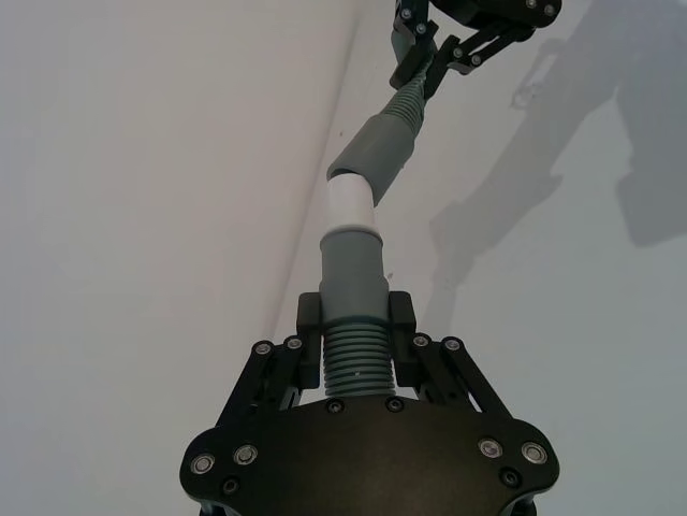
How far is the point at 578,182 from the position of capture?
0.286m

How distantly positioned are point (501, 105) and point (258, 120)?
314 mm

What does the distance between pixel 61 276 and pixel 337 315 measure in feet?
1.137

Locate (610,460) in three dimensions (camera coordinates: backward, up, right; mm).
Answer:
(-189, -91, 121)

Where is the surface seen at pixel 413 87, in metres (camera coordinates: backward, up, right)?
(-0.207, 0.085, 0.035)

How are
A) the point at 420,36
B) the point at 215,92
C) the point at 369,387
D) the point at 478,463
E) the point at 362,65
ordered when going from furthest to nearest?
the point at 362,65
the point at 215,92
the point at 420,36
the point at 369,387
the point at 478,463

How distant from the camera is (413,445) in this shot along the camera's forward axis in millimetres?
94

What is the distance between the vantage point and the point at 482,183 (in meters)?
0.351

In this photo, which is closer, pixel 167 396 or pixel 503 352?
pixel 503 352

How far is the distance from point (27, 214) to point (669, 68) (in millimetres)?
518

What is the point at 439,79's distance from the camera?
0.690 feet

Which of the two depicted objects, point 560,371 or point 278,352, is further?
point 560,371

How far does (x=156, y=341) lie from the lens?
43.2 cm

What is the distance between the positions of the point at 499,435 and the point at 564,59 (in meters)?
0.379

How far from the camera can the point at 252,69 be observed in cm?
57.1

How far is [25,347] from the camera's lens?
1.175 feet

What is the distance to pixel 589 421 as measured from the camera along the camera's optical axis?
202 mm

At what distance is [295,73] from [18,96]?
1.203 feet

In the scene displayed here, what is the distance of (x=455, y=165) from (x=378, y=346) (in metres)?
0.284

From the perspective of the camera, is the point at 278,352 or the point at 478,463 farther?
the point at 278,352

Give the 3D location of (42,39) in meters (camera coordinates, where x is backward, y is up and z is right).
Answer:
(-0.404, 0.213, -0.290)

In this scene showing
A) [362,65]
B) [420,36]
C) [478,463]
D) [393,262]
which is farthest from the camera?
[362,65]

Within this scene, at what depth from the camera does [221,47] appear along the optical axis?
544mm
